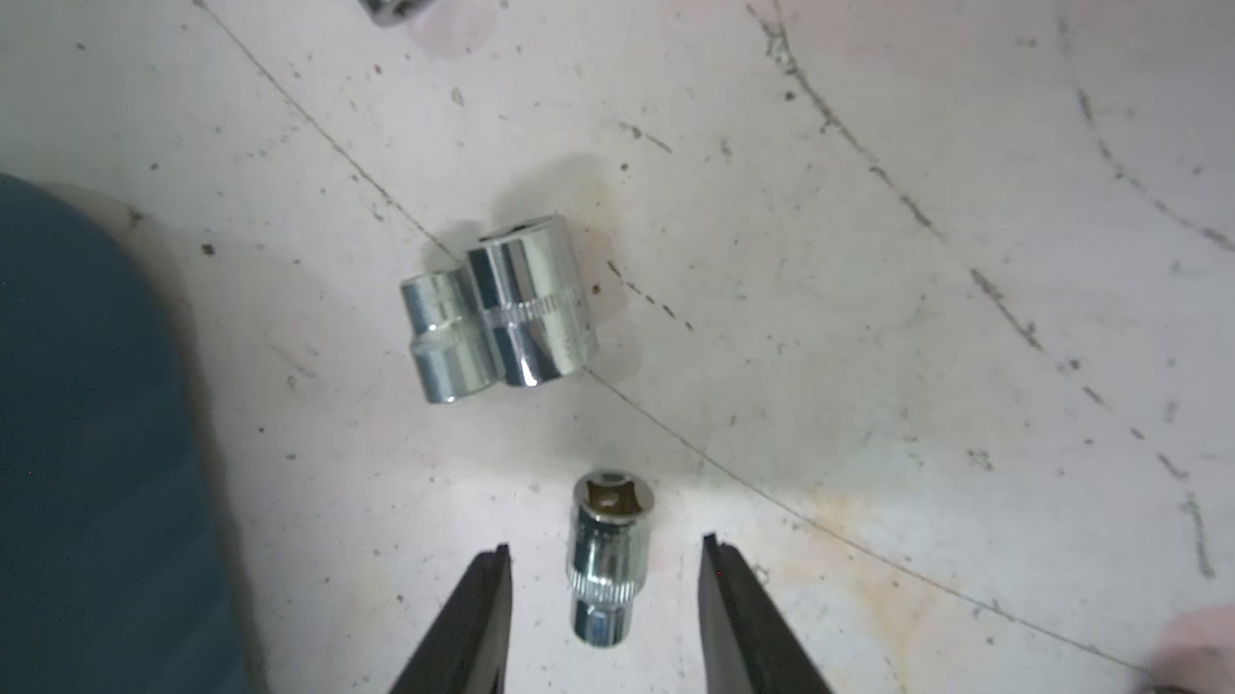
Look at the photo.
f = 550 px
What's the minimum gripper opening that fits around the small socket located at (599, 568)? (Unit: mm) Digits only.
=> 15
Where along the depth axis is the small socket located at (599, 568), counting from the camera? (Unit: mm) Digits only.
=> 107
